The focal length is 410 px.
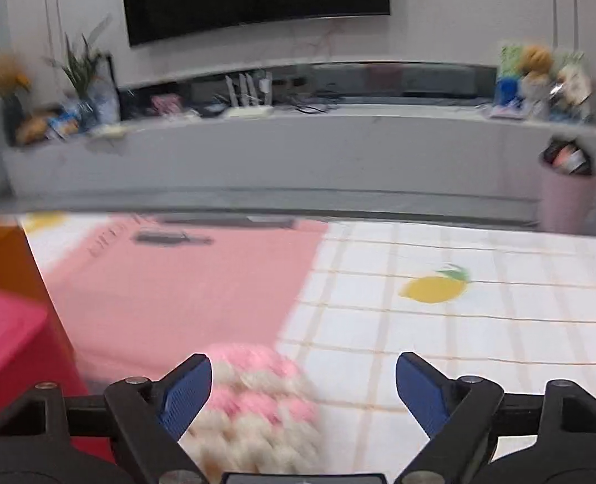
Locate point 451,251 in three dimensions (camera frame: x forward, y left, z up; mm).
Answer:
(377, -146, -9)

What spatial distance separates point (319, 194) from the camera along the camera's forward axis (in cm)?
156.4

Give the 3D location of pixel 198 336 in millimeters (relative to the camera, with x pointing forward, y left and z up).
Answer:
(304, 76, -72)

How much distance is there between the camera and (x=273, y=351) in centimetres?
26.5

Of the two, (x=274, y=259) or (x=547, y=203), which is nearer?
(x=274, y=259)

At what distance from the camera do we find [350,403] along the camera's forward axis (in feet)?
0.781

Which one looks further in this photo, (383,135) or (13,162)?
(13,162)

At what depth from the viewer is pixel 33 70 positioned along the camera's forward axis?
1.962 m

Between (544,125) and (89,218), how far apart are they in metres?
1.433

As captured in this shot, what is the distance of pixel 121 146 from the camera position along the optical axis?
1776 millimetres

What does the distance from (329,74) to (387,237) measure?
1411 millimetres

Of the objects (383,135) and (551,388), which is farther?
(383,135)

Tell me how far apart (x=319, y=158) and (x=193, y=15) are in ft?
2.773

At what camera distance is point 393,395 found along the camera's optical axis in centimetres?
24.0

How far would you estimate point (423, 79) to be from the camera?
154.6 centimetres

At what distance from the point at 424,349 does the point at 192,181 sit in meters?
1.622

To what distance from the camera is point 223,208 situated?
1538mm

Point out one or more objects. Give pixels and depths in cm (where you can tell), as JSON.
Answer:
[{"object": "cloth-covered desk", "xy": [524, 336], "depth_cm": 26.8}, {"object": "long grey cabinet", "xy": [302, 153], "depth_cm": 156.9}, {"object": "pink-and-cream knitted ball", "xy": [254, 408]}, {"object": "plain pink sheet", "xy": [191, 291], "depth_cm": 35.9}]
